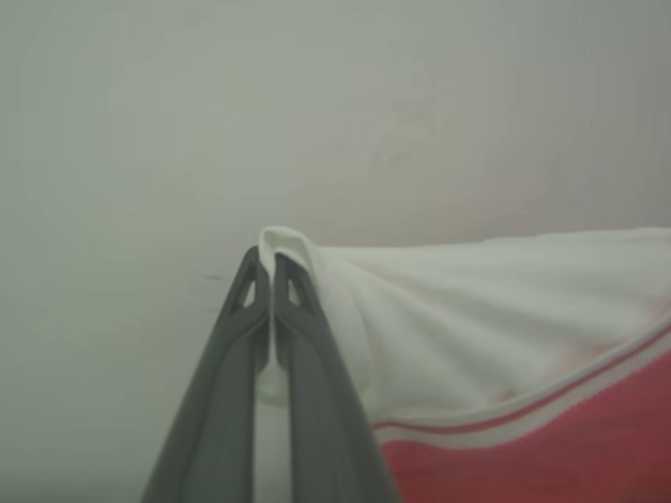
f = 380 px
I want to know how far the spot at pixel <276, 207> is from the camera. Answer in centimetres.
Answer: around 26.4cm
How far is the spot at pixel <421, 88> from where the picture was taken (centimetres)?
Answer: around 23.6cm
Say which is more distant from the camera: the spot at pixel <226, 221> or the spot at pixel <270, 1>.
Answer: the spot at pixel <226, 221>
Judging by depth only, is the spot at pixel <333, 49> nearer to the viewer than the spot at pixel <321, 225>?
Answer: yes
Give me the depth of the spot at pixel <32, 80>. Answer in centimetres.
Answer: around 21.5cm
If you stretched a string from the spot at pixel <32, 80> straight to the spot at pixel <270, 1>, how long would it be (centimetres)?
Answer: around 16.2cm
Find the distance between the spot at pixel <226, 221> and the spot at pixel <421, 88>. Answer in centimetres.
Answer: around 15.5cm
